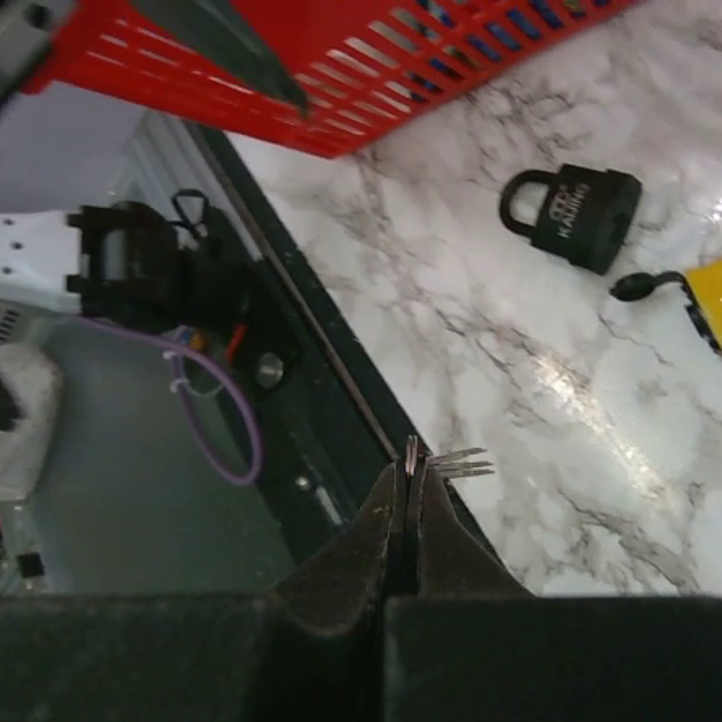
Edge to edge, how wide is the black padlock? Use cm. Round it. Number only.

5

